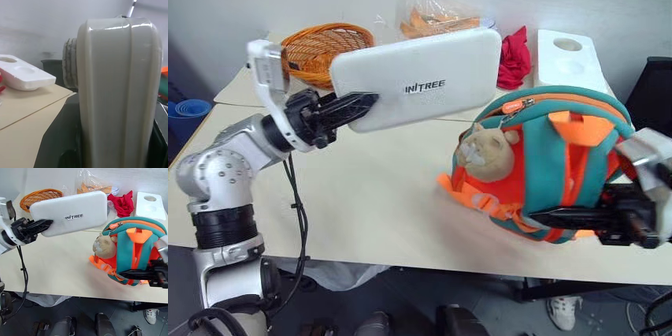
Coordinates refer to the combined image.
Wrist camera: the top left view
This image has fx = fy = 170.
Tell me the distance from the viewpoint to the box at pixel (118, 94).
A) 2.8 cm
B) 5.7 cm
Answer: B
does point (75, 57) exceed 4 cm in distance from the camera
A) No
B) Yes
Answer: B
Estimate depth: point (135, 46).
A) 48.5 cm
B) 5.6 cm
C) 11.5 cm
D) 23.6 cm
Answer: B
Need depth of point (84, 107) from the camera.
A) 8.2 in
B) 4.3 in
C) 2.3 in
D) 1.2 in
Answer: C
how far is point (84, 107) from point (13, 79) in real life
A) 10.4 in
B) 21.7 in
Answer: B
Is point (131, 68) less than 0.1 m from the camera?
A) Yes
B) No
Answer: A
